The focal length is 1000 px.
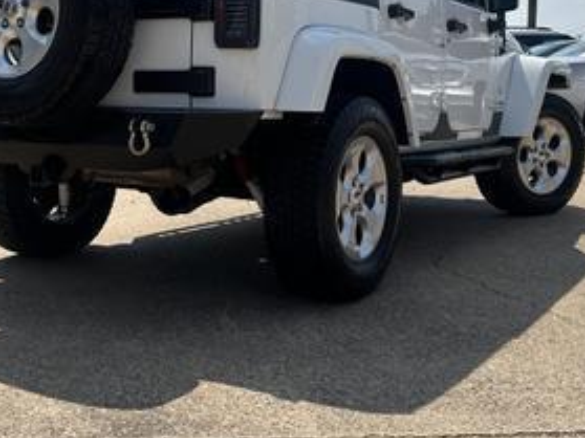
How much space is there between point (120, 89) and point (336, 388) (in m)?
1.54

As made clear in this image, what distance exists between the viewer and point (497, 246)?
640 centimetres

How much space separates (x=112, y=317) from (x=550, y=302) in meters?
2.09

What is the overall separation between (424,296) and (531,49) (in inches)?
481

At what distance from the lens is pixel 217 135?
4.00 meters

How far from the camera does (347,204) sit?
472 cm

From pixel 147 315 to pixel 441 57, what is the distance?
2589 millimetres

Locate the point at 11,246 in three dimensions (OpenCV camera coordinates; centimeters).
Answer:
(-155, 15, 547)

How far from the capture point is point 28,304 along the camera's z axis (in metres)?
4.65

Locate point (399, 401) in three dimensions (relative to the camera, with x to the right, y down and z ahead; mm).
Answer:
(358, 615, 3532)

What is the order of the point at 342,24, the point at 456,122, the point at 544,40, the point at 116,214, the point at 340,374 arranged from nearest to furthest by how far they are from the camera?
the point at 340,374
the point at 342,24
the point at 456,122
the point at 116,214
the point at 544,40

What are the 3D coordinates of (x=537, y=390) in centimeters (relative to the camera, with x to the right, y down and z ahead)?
(86, 60, 368)

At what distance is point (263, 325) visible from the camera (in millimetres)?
4396

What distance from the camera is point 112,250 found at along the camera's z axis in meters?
6.05

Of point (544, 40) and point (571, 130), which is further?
point (544, 40)

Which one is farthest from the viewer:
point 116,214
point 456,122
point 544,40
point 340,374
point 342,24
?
point 544,40

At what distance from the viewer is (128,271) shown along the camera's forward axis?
214 inches

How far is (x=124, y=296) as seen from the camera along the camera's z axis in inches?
192

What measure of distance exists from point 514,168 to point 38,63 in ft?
14.1

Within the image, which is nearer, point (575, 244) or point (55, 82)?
point (55, 82)

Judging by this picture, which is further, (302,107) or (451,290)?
(451,290)

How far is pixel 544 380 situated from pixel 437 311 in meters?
0.97

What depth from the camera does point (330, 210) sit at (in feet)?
14.5
